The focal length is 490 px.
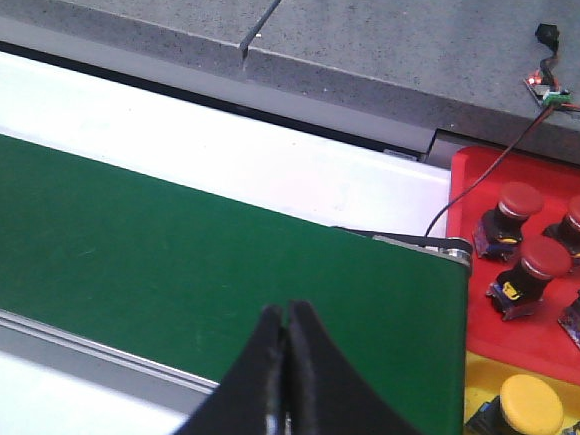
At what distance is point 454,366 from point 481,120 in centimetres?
27.4

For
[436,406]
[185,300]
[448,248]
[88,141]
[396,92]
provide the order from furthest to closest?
[88,141]
[396,92]
[448,248]
[185,300]
[436,406]

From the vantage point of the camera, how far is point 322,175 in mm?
540

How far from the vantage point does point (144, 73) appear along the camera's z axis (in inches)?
23.65

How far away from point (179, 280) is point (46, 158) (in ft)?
0.566

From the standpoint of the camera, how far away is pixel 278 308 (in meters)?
0.109

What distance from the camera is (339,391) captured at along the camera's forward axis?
7.6cm

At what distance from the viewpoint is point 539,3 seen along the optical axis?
666mm

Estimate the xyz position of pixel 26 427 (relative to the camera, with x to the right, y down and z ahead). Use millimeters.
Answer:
(-182, 145, 344)

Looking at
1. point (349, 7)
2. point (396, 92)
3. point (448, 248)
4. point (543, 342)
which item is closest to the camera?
point (448, 248)

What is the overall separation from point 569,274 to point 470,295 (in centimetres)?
10.8

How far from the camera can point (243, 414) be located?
70 millimetres

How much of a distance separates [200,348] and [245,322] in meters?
0.034

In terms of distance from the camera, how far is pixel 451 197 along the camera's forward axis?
49.0cm

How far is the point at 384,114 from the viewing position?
533 mm

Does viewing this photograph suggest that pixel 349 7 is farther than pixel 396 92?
Yes

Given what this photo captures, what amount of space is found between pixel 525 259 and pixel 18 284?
0.374 meters

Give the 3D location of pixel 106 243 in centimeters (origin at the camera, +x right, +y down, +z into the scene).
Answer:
(-13.6, 1.9, 36.6)

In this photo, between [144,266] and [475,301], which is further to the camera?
[475,301]

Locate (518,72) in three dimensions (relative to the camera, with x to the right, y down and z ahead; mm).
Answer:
(249, -158, 542)

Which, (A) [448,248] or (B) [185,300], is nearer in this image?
(B) [185,300]

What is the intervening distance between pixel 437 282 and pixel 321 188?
18.9 cm

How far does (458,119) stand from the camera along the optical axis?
50.8 centimetres
